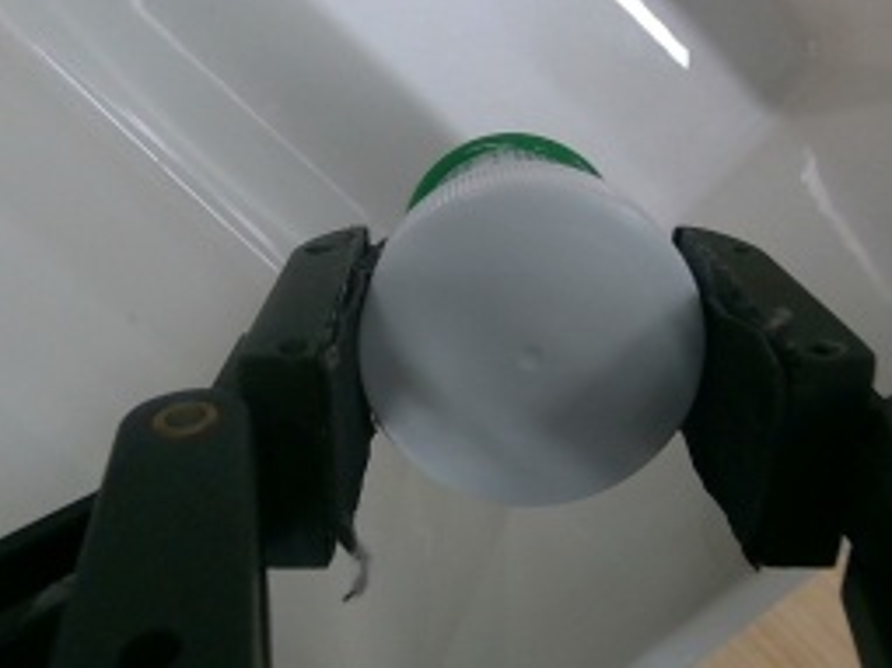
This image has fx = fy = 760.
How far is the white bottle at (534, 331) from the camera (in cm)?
9.0
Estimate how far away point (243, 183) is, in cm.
21.5
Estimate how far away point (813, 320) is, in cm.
7.8
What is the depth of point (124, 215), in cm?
19.9
